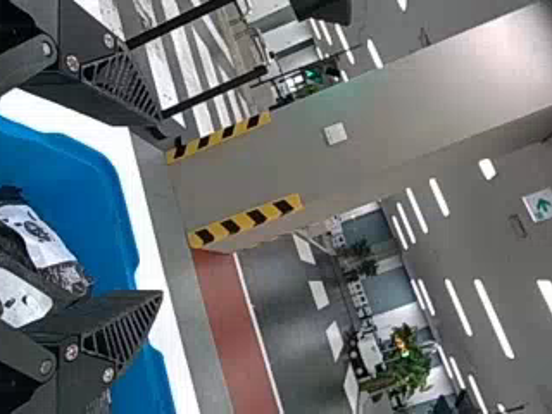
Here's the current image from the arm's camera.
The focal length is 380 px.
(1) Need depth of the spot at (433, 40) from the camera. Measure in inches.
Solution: 162.8 in
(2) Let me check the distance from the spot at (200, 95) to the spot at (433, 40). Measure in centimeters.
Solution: 296.8 cm
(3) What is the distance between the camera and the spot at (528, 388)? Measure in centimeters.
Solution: 537.6 cm
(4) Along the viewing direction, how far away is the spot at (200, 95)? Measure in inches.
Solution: 103.5 in
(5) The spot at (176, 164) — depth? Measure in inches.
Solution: 105.3 in
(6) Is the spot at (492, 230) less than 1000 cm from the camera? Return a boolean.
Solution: true
